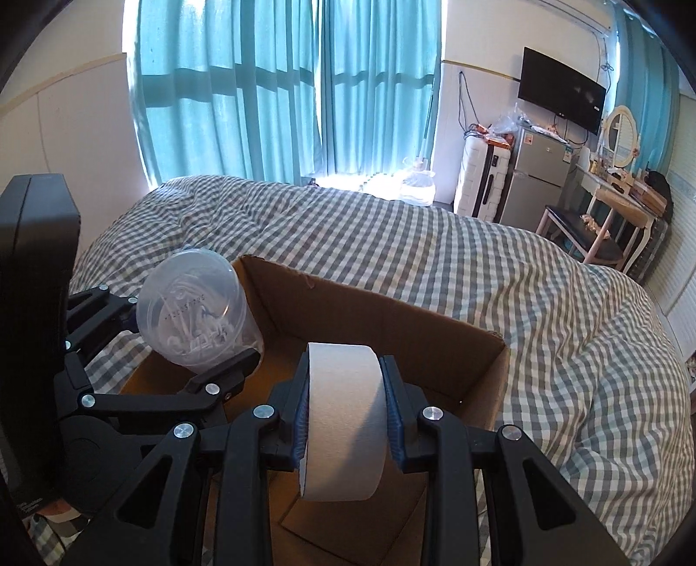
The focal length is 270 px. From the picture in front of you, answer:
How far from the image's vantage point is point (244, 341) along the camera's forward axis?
0.14 metres

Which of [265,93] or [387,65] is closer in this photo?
[265,93]

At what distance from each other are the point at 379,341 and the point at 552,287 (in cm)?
29.7

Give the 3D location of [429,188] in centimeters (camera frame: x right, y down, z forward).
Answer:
(48.6, -61.8, 146.3)

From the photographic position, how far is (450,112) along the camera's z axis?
5.113 ft

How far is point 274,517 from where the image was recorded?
0.16 meters

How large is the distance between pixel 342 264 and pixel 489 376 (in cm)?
25.2

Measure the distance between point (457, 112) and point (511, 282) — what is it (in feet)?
6.19

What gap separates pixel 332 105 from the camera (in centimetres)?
180.2

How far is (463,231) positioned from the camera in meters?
0.40

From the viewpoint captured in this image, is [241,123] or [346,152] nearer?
[241,123]

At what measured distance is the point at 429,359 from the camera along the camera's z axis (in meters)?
0.19

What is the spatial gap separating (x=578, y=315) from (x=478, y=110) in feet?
6.17

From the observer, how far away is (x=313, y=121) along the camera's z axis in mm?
1803

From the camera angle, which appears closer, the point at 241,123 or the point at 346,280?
the point at 346,280

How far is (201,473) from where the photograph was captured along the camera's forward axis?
5.5 centimetres

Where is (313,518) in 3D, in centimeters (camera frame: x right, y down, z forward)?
(-2.9, 18.9, 16.4)

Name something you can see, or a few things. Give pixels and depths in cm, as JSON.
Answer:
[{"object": "white tape roll", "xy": [344, 418], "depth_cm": 8.5}, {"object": "open brown cardboard box", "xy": [392, 322], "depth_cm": 18.3}]
